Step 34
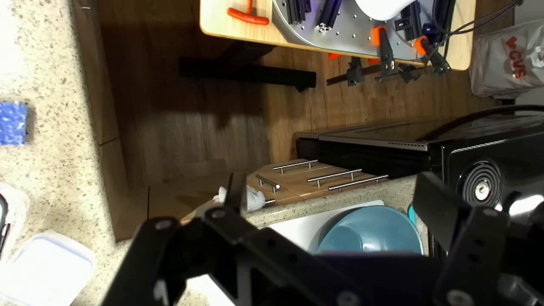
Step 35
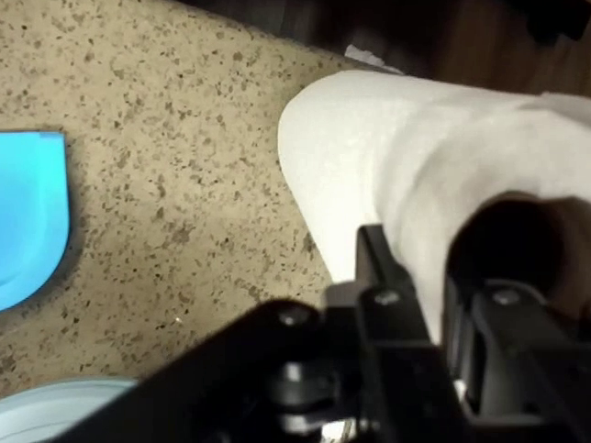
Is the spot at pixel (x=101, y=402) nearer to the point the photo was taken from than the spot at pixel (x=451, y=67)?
yep
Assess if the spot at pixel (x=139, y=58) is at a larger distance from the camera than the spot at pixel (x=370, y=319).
yep
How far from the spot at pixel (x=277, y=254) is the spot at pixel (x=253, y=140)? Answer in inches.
2.9in
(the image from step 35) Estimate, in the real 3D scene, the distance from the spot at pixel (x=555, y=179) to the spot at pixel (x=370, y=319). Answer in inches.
2.8in
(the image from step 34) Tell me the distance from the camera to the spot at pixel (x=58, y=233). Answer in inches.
21.9in
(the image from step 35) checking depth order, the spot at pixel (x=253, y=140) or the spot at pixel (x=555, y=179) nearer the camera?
the spot at pixel (x=555, y=179)
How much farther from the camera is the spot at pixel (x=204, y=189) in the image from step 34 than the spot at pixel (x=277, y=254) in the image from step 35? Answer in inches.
28.3in
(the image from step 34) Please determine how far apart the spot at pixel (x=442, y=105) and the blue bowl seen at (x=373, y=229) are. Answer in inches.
63.5in
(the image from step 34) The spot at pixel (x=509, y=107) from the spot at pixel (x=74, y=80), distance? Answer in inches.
47.7in
